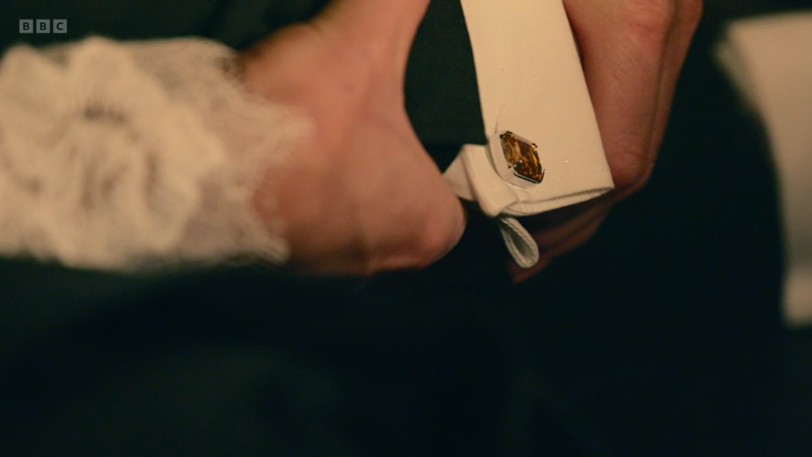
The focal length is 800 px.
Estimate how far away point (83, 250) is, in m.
0.163
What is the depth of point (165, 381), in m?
0.171
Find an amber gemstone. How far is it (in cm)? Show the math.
Location: (522, 157)
Opposite edges: (504, 133), (540, 181)
Span in pixels = sqrt((540 - 504)^2 + (181 - 133)^2) = 60 px
Physical span: about 1.7 cm
Depth = focal length * physical span / span in pixels = 800 * 1.7 / 60 = 22.7 cm
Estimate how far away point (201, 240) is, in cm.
17.1
